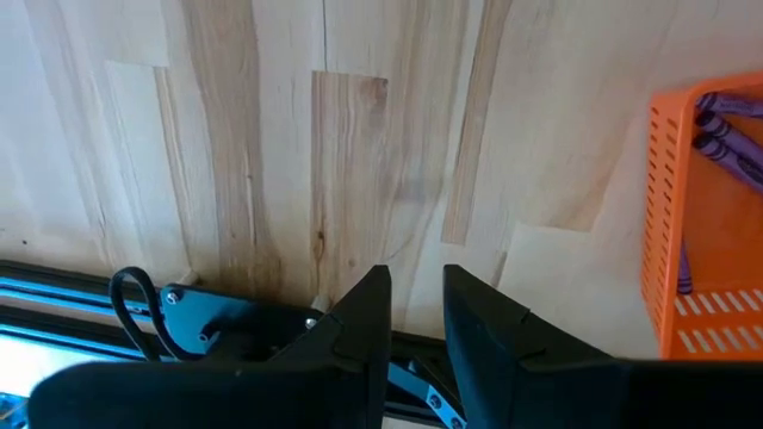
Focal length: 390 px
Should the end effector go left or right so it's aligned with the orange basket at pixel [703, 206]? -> right
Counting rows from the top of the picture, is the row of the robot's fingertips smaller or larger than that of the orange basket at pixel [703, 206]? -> larger
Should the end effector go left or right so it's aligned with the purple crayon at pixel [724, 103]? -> right
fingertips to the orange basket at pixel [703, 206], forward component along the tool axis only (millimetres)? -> 107 mm
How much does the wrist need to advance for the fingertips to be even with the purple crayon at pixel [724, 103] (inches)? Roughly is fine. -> 4 in
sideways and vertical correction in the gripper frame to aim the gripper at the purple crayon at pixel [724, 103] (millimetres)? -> right 155 mm; up 44 mm
